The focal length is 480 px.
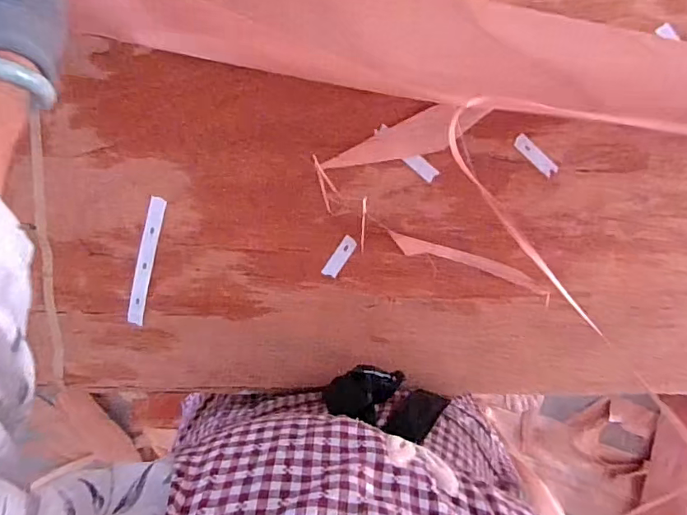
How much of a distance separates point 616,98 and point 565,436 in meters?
1.24

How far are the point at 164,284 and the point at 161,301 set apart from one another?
0.02 metres

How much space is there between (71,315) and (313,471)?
0.31 meters

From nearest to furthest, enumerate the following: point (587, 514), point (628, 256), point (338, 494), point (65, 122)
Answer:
1. point (338, 494)
2. point (65, 122)
3. point (628, 256)
4. point (587, 514)

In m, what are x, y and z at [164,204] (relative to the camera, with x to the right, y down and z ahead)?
(-0.161, -0.048, 0.434)

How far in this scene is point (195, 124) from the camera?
1.405ft

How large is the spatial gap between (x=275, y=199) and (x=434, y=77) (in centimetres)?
17.9

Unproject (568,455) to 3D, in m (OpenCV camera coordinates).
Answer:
(0.656, 0.576, 1.413)

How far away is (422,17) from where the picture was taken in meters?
0.41

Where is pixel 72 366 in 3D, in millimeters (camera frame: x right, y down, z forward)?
(-257, 103, 457)

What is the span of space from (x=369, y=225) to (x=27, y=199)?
0.30m

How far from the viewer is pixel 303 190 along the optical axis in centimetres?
44.1

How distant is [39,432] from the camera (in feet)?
3.82

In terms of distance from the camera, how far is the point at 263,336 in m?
0.46

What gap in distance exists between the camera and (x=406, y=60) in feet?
1.38

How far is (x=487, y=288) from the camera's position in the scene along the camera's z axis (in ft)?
1.51

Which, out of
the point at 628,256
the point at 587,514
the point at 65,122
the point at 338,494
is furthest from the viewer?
the point at 587,514

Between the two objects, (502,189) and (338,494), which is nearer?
(338,494)

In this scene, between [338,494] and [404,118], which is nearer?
[338,494]

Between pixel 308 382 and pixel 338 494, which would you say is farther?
pixel 308 382

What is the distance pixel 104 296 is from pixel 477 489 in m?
0.35

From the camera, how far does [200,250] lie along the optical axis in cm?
44.4

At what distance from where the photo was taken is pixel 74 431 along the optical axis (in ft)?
3.97
